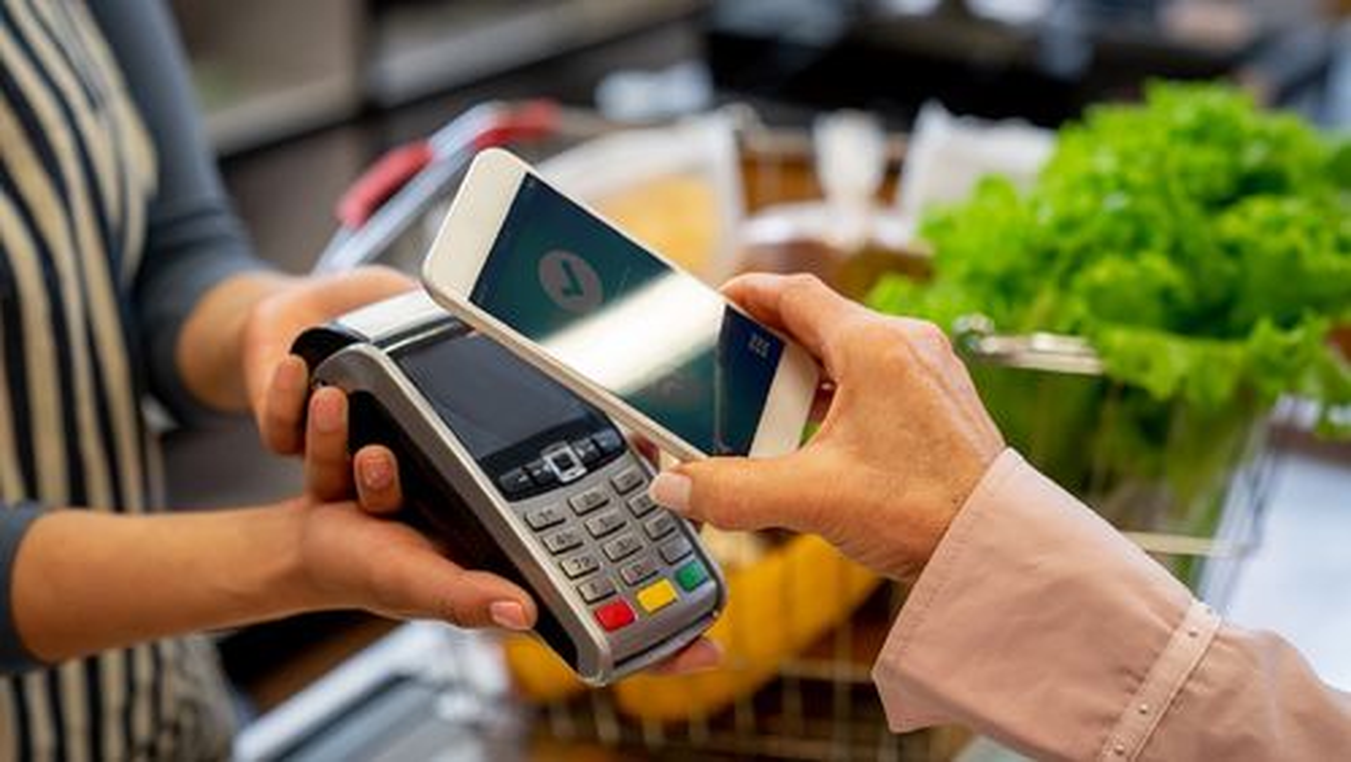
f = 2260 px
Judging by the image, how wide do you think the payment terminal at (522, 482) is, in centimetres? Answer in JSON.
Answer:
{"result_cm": 6.6}
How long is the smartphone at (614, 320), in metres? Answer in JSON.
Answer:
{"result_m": 0.136}
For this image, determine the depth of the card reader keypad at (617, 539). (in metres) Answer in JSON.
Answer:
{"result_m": 0.752}
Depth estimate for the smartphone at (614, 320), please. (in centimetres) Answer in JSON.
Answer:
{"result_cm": 74.5}
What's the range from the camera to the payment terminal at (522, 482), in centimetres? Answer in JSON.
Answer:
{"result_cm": 74.7}
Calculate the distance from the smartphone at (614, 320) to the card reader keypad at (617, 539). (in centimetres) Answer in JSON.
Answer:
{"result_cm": 7.3}
